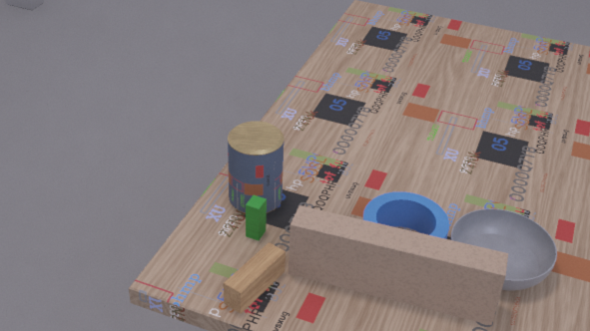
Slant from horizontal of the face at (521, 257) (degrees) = 0
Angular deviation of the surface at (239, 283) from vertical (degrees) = 90
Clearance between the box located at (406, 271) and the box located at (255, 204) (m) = 0.054
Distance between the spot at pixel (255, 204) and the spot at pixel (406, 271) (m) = 0.210
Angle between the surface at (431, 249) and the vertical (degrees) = 90
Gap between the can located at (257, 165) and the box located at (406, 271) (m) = 0.084
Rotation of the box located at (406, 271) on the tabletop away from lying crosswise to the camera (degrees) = 17
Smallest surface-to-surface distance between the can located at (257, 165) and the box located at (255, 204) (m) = 0.020
